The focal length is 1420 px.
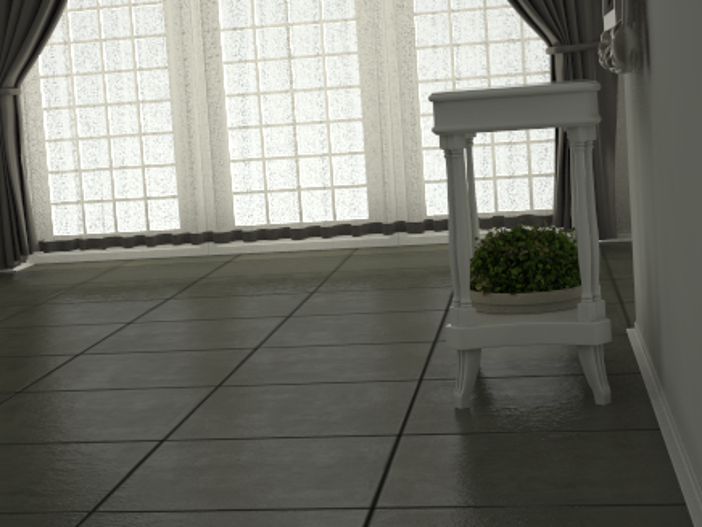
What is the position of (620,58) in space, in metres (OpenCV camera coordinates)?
(0.64, -0.49, 3.43)

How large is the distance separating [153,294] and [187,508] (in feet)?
10.7

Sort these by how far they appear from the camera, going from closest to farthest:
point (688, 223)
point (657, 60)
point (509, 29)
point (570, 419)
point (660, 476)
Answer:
point (688, 223)
point (660, 476)
point (657, 60)
point (570, 419)
point (509, 29)

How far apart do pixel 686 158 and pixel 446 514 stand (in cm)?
82

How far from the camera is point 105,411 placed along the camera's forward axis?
387cm

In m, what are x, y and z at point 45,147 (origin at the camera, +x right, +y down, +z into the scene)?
(-1.55, -0.59, 7.14)

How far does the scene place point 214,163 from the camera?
7.01m

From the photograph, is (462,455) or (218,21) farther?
(218,21)

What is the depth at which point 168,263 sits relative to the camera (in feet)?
23.7

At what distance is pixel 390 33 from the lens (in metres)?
6.91

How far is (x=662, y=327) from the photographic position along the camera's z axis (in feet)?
11.5

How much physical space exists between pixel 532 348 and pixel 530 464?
4.28 ft

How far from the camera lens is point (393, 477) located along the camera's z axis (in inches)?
121

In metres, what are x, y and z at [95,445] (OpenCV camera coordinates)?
(-0.63, 0.45, 3.49)

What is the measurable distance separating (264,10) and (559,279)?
3.54 metres

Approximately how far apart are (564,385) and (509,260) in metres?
0.37

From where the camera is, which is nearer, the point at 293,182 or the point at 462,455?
the point at 462,455

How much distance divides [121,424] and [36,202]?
3764 mm

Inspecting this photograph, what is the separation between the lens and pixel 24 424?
377 centimetres

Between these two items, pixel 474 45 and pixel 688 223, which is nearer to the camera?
pixel 688 223

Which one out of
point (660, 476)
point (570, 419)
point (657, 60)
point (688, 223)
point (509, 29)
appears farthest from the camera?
point (509, 29)

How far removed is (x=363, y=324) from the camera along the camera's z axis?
197 inches

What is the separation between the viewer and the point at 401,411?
3.66 metres
